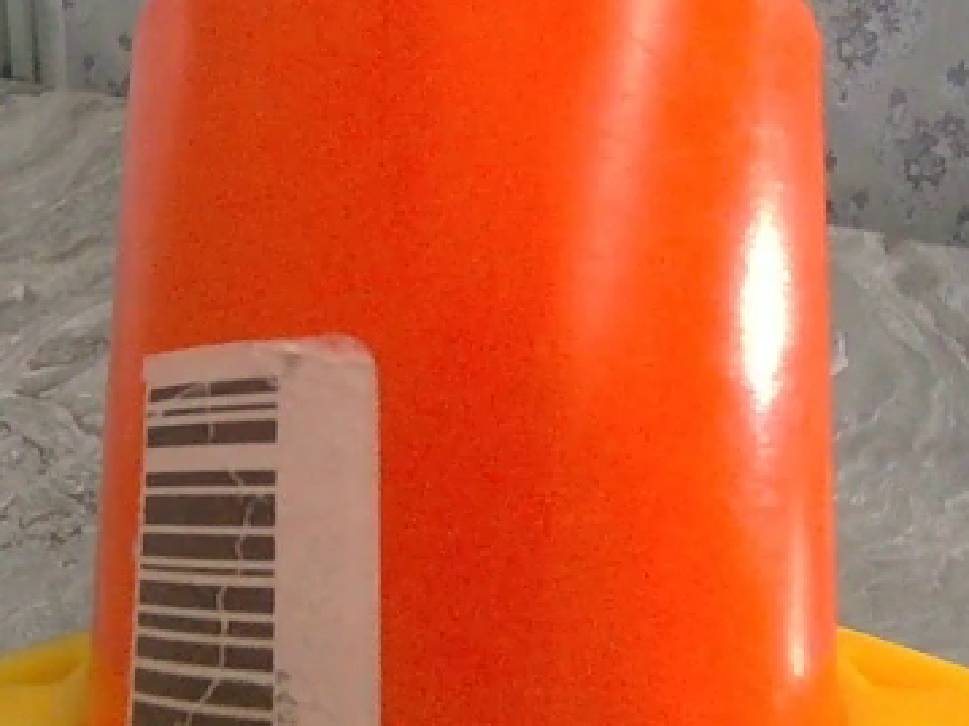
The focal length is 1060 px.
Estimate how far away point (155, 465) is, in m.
0.061
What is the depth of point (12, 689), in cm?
7.6
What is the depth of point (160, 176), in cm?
6.5
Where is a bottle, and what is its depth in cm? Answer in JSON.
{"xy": [465, 311], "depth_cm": 5.6}
